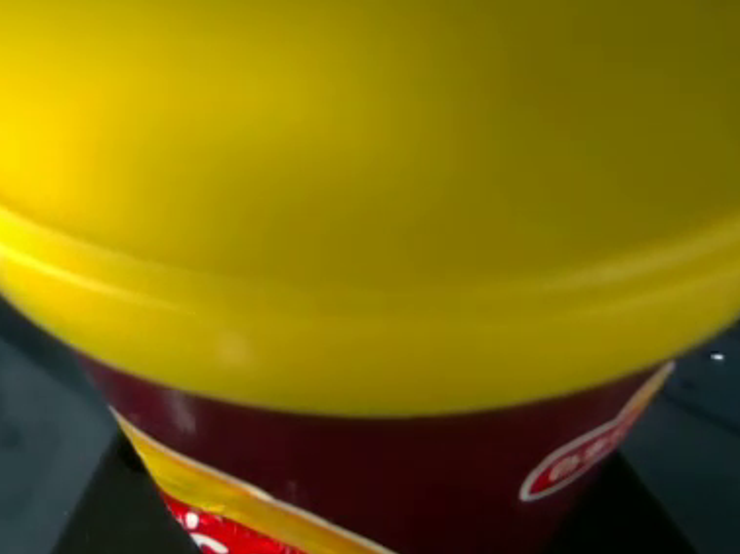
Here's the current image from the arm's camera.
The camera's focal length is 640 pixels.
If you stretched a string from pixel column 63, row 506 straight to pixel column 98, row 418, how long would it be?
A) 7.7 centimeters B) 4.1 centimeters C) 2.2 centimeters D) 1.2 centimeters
B)
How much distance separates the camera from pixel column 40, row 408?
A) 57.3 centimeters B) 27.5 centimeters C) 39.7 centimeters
B)
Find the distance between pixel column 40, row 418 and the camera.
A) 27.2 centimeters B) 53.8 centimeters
A)
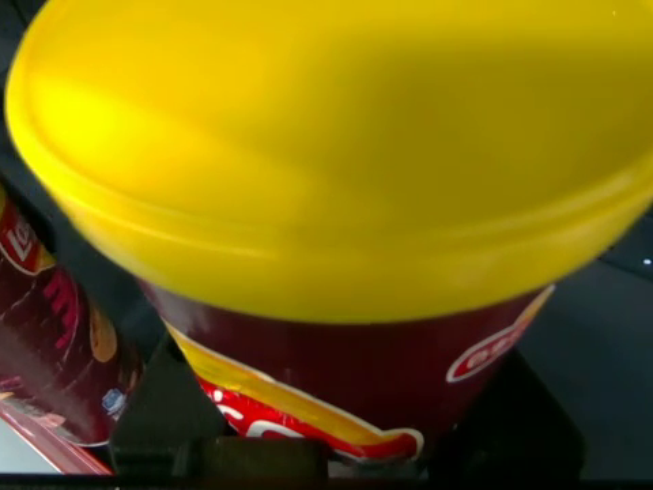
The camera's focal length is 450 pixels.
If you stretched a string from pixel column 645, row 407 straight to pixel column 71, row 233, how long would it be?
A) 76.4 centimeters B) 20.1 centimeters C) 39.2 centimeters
C)
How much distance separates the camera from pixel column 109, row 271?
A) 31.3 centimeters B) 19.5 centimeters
A)
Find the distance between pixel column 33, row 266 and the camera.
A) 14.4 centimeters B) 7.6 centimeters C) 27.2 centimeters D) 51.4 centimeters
A)
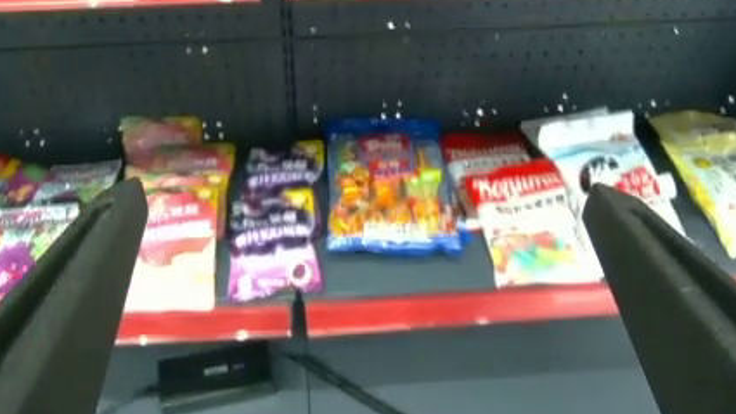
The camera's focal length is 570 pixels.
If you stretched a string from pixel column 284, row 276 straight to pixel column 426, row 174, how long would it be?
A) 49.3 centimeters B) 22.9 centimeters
B)
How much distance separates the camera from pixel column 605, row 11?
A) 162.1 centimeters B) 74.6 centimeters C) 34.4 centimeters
B)
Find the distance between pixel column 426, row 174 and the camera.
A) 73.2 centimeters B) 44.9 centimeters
A)
